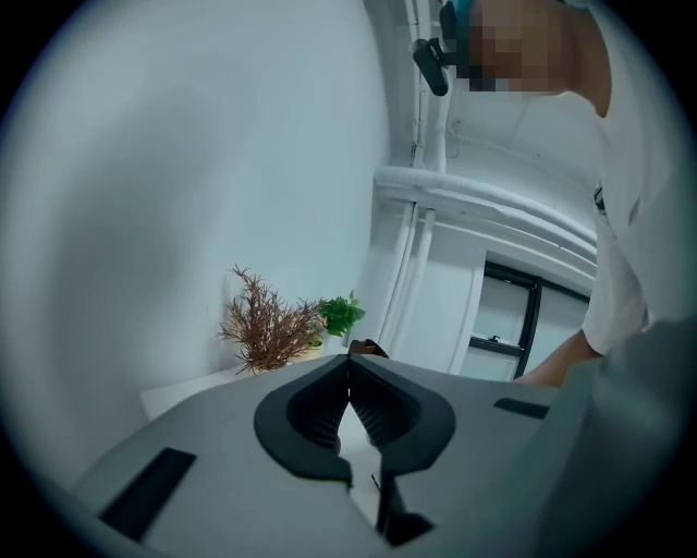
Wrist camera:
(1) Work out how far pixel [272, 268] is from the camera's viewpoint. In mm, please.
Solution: 483mm
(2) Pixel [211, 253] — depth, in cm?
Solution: 29.2cm
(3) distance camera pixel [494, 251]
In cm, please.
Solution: 130.1cm
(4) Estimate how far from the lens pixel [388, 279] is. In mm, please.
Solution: 1357mm
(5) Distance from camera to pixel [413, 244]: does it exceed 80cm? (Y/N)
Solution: Y
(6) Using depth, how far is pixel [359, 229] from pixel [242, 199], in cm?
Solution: 95.5cm
